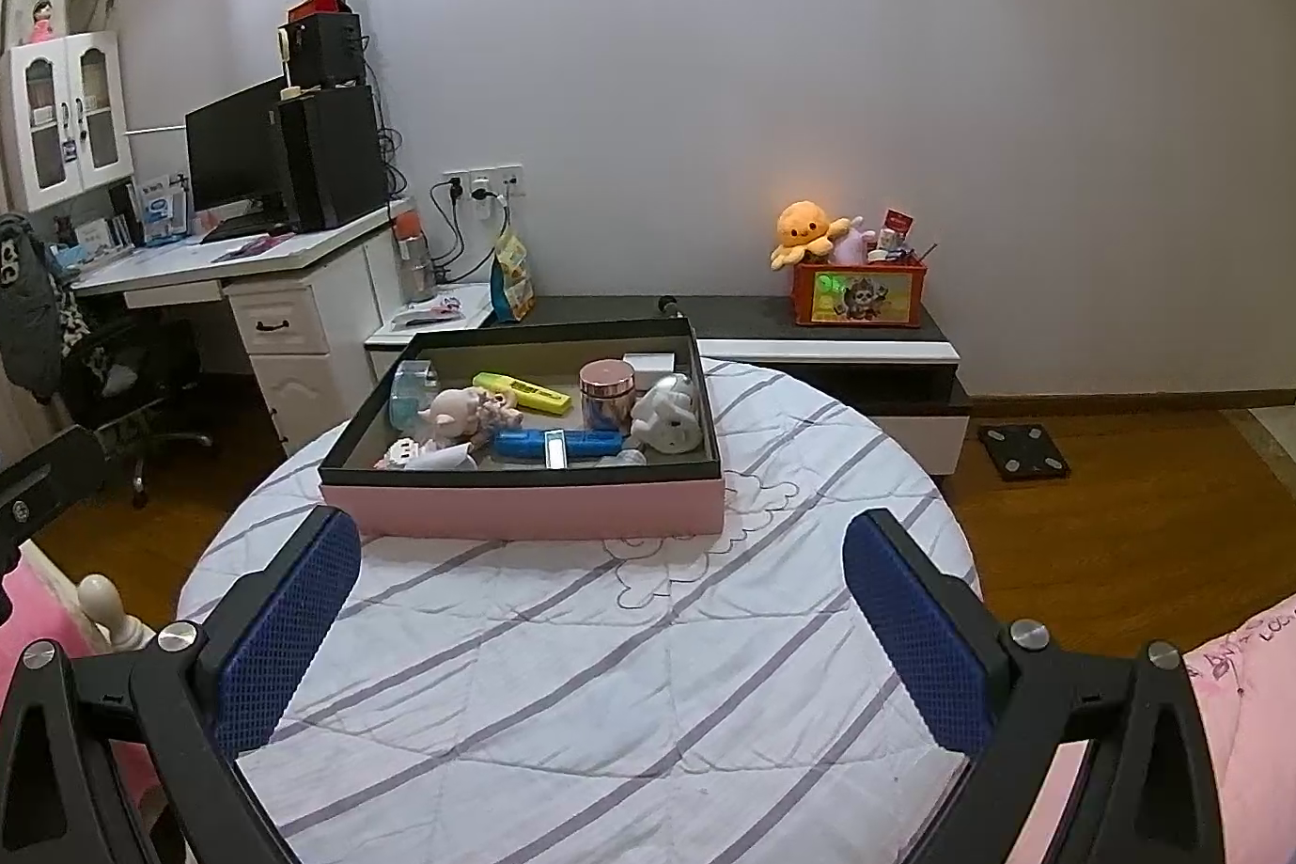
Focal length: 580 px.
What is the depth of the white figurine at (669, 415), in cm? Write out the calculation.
True size ~ 5.0 cm
Edge pixels: (632, 422), (696, 410)
Size in pixels = sqrt((696 - 632)**2 + (422 - 410)**2) = 65 px
Depth = focal length * true size / size in pixels = 580 * 5.0 / 65 = 44.6 cm
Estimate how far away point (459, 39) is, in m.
1.397
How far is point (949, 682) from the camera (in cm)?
6.4
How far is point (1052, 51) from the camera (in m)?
1.051
